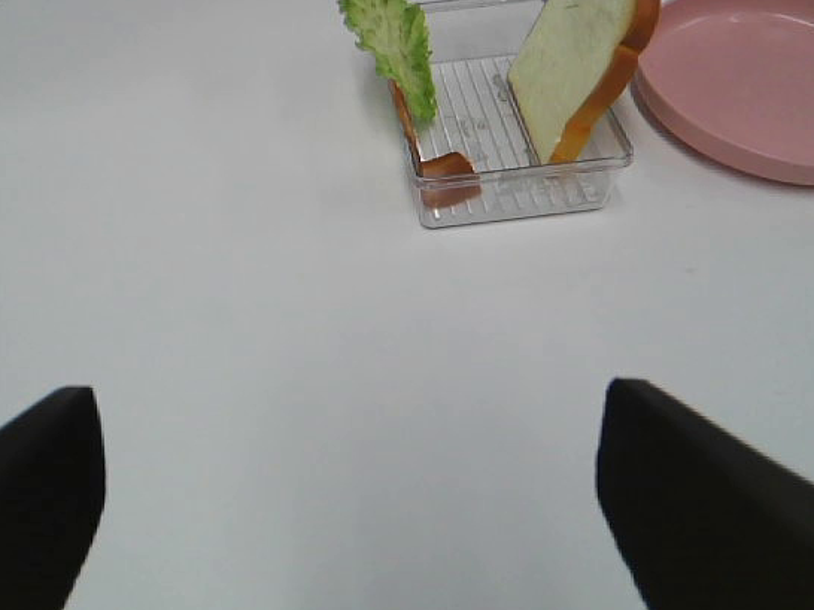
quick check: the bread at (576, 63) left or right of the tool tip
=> right
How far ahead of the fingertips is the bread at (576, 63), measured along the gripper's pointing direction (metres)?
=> 0.376 metres
